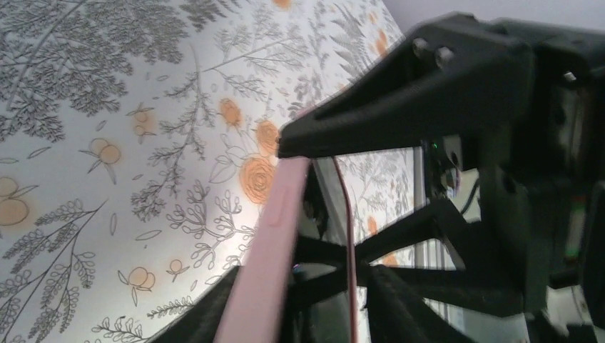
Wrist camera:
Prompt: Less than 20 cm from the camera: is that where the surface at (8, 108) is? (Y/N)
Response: Y

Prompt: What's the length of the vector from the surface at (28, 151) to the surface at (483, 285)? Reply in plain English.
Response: Just about 21.0 cm.

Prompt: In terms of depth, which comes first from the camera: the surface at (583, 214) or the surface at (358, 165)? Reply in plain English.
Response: The nearer one is the surface at (583, 214).

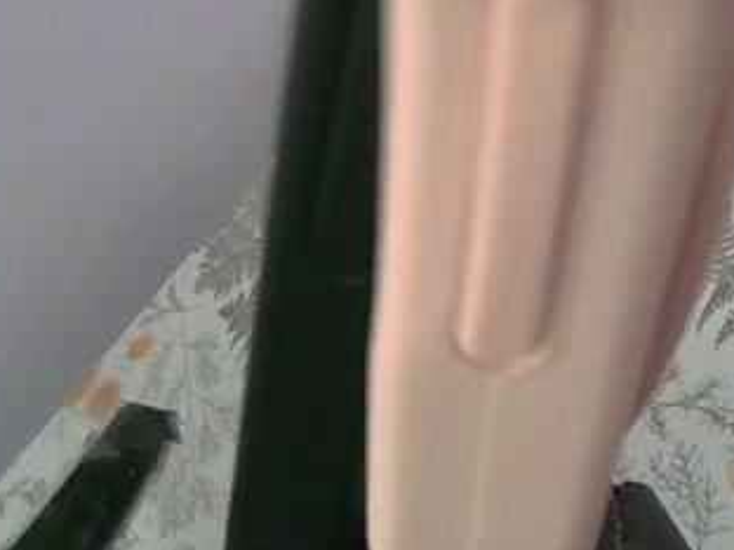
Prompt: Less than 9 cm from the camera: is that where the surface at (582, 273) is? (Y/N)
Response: Y

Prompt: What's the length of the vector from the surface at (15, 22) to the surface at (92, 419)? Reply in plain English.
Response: Just about 25.2 cm.

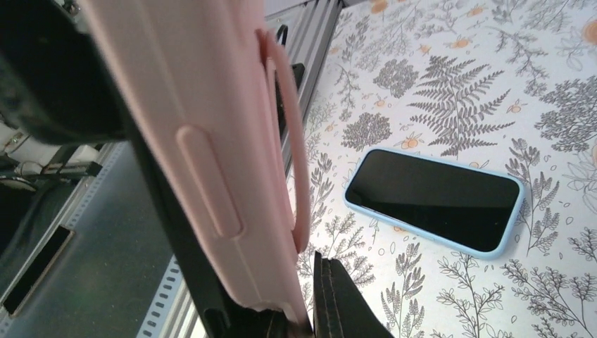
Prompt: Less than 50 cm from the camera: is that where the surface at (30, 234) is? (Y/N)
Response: N

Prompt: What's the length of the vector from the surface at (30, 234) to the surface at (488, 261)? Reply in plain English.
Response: Just about 89.7 cm.

